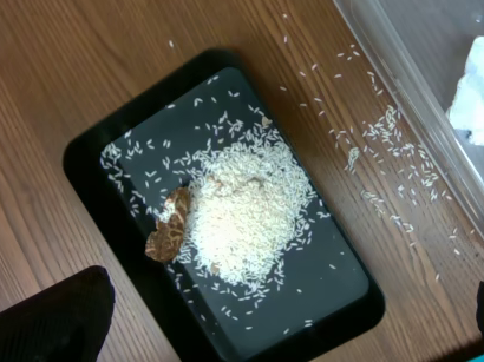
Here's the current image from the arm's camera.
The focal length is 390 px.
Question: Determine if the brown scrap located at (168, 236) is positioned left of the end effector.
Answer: yes

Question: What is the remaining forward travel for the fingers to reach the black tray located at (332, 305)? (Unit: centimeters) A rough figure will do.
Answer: 19 cm

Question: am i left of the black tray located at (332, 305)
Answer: yes

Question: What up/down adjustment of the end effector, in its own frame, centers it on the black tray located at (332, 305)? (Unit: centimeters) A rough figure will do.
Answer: 22 cm down

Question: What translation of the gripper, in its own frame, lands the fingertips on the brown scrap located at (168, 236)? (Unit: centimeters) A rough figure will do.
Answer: 12 cm left, then 15 cm down, then 21 cm forward

